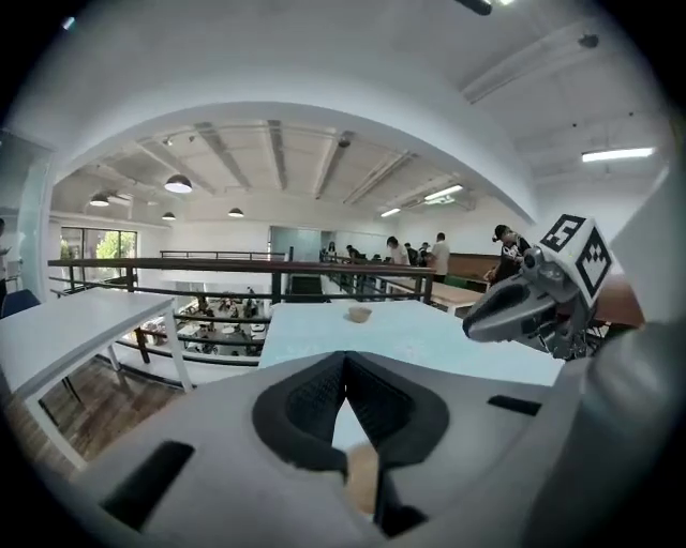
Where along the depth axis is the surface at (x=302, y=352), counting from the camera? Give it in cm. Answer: 48.0 centimeters.
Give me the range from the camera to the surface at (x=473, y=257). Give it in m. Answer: 3.978 meters.
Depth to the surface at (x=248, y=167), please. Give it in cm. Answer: 430.2 centimeters.
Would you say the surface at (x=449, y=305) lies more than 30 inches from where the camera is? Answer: Yes.
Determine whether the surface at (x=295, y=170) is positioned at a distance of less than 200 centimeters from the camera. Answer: No.
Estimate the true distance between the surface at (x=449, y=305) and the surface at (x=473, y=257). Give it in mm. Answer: 3943 millimeters.
